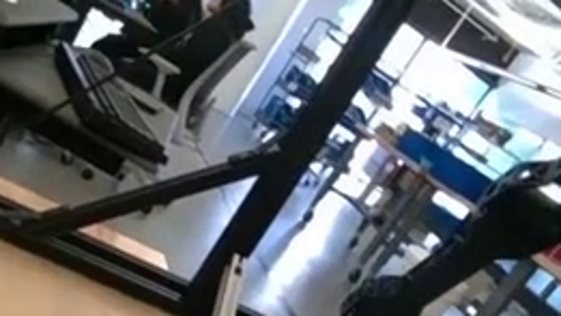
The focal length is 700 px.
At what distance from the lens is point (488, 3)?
597.1 cm

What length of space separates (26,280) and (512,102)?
18.660ft

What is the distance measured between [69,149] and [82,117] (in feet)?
0.203

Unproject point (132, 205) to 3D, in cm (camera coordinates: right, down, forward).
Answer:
(-17.2, 5.5, 78.9)

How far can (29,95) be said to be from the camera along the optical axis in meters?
1.089

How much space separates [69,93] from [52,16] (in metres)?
0.351

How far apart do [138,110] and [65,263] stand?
0.565 meters

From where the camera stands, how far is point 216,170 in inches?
31.81

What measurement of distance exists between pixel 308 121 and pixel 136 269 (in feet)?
0.924

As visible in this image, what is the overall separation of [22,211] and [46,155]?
0.387 m

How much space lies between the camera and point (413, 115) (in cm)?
580.6

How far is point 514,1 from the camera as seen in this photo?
5.955m

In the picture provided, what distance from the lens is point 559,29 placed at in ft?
19.547

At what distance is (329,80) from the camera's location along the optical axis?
0.802 m

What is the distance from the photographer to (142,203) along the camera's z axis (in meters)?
0.793

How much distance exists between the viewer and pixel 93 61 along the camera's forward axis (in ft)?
4.603

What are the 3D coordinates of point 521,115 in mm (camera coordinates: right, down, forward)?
(1903, -324, 5947)

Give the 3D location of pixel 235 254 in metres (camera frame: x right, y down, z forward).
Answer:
(-0.056, 0.118, 0.842)
